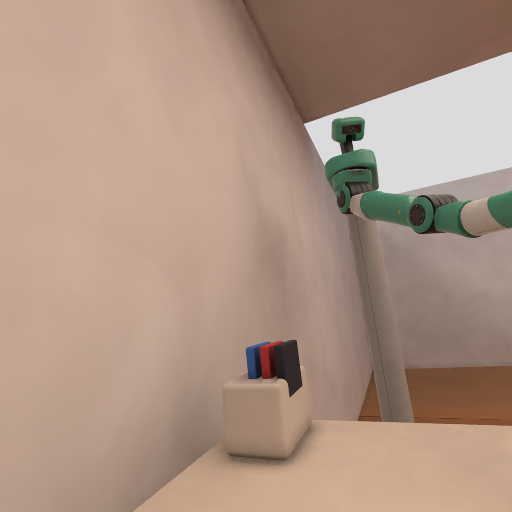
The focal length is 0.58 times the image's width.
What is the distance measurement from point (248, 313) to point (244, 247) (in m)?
0.242

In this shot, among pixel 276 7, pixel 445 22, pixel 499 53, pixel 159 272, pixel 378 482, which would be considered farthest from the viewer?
pixel 499 53

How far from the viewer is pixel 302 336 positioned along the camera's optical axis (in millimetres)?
1613

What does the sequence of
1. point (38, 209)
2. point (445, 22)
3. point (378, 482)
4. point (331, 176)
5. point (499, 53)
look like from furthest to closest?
point (499, 53), point (445, 22), point (331, 176), point (38, 209), point (378, 482)

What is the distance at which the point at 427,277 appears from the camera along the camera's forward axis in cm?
461.6

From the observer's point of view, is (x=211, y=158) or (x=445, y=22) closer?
(x=211, y=158)

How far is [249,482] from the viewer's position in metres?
0.461

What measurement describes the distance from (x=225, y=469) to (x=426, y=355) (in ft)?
15.920

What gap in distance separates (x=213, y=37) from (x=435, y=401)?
3.491 m

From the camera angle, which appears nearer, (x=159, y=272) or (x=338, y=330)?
(x=159, y=272)

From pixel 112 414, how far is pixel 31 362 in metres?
0.170

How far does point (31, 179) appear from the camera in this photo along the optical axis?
0.462 meters

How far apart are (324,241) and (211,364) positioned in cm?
212.3

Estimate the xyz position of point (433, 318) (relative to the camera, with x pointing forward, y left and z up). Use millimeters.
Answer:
(4513, -2621, -923)

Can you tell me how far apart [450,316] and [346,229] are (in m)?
1.941

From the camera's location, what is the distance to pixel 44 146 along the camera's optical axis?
19.28 inches

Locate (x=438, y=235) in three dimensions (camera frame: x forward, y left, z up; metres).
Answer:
(4.633, -2.766, 0.311)

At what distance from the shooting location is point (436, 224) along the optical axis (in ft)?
2.517

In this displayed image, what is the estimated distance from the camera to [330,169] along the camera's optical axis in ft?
4.043

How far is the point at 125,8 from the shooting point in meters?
0.739

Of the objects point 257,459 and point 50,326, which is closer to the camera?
point 50,326

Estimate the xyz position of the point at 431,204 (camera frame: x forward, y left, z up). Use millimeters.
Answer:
(773, -444, 130)

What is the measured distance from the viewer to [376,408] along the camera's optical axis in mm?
2964
